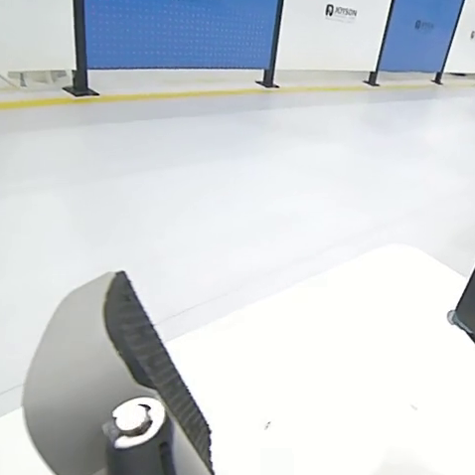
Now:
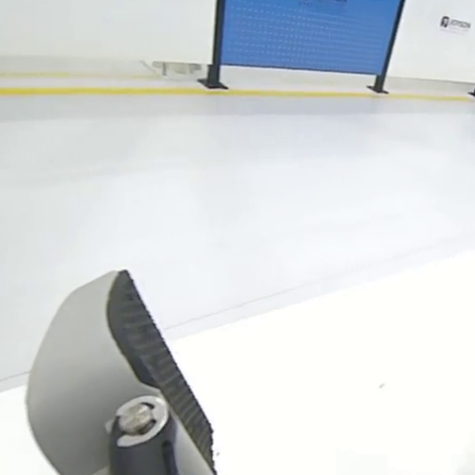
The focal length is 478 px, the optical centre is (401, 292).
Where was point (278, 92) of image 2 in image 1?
[160, 95]
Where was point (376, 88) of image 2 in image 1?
[265, 83]
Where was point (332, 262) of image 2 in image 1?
[236, 272]
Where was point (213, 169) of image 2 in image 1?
[91, 185]
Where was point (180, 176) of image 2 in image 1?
[53, 197]
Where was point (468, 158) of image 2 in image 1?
[370, 148]
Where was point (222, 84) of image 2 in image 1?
[91, 91]
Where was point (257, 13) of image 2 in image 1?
[125, 11]
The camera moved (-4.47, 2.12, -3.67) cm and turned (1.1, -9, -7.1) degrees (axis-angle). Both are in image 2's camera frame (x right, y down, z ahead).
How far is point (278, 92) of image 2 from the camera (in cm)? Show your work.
Match in image 1: (160, 95)
Lens distortion: too large to triangulate
Estimated depth ~ 320.6 cm
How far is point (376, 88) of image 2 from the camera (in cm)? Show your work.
Match in image 1: (265, 83)
Lens distortion: small
With the camera's turn undone = (265, 83) rotated by (-1.1, 9, 7.1) degrees = (369, 89)
Shift in x = 369 - 376 = -7 px, too small to triangulate
Estimated depth ~ 383.6 cm
